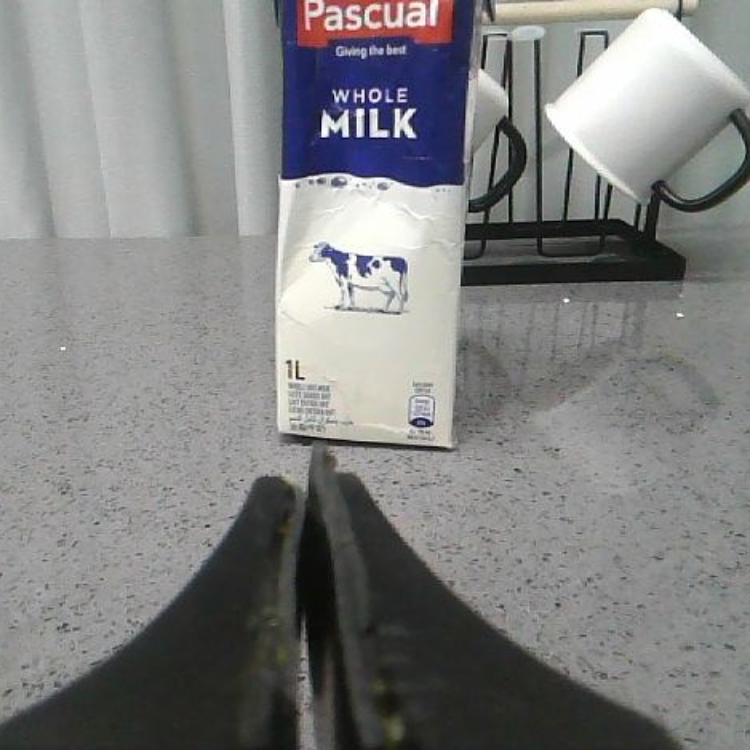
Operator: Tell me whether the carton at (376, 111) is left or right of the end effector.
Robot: Right.
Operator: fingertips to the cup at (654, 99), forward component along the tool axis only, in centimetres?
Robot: 38.7cm.
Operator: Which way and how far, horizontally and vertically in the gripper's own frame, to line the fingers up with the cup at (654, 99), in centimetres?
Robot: 21.2cm right, 4.7cm up.
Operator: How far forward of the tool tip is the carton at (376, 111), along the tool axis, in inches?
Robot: 7.8in.
